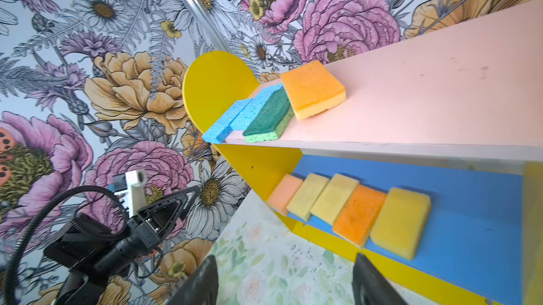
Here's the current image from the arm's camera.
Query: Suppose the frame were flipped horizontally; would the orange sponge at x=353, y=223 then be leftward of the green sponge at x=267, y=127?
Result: yes
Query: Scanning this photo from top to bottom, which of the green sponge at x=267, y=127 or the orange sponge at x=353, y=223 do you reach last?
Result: the orange sponge
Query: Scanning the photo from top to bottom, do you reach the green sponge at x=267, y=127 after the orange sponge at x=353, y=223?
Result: no
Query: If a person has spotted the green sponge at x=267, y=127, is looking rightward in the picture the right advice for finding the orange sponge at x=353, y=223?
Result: yes
